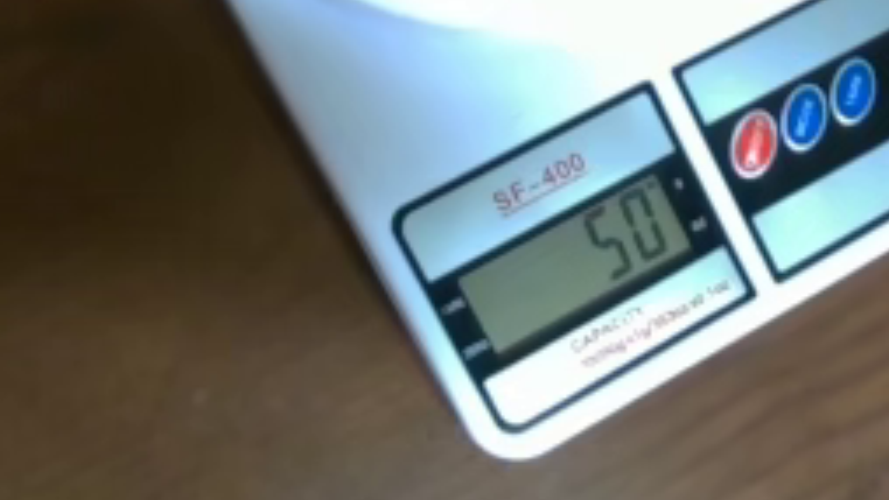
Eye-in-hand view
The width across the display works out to 0.8 inches.
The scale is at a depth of 10.0 inches.
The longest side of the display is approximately 2.0 inches.
